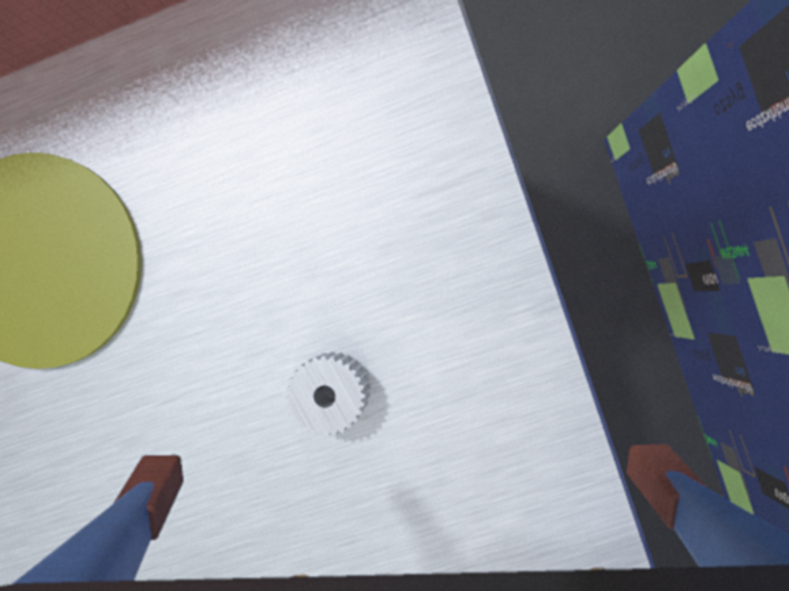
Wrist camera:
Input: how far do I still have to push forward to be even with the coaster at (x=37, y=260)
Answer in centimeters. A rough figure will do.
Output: ~14 cm
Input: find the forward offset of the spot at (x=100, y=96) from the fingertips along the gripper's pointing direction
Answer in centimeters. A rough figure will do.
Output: ~16 cm
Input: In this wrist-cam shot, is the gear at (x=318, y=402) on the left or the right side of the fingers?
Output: Left
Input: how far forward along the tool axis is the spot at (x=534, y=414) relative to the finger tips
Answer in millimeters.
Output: ~105 mm
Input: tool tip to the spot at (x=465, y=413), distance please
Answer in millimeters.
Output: ~120 mm
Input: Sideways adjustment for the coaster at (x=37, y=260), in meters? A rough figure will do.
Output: 0.14 m to the left
